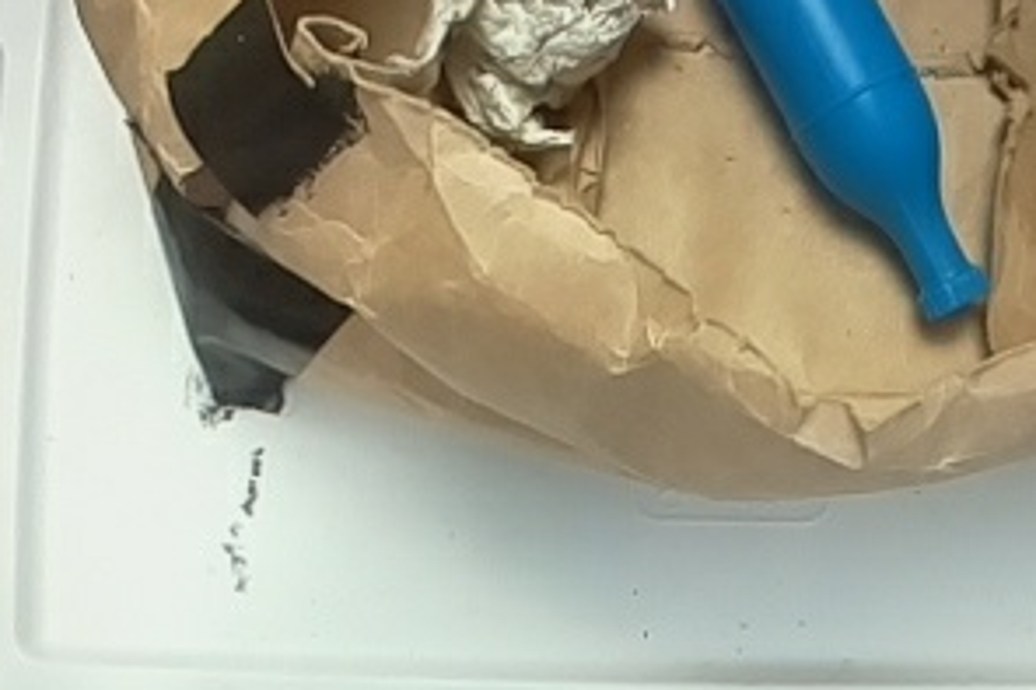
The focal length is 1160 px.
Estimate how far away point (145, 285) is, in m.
0.297
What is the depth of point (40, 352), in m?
0.297
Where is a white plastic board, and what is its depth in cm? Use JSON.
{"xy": [320, 593], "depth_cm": 28.9}
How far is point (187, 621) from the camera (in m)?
0.290
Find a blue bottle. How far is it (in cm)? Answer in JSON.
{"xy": [803, 8], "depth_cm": 26.9}
